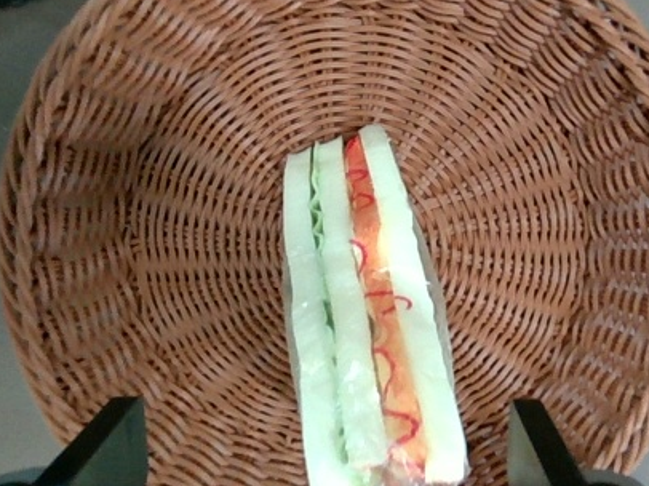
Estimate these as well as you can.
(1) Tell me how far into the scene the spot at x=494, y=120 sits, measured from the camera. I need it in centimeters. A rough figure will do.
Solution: About 27 centimeters
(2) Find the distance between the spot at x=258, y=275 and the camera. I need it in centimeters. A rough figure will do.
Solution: About 30 centimeters
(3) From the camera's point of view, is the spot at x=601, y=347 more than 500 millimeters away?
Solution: No
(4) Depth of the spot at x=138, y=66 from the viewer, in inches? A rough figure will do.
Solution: About 10 inches
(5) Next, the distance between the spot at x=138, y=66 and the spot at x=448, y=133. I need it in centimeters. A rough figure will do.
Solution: About 14 centimeters
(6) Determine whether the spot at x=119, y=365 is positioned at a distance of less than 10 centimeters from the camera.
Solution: No
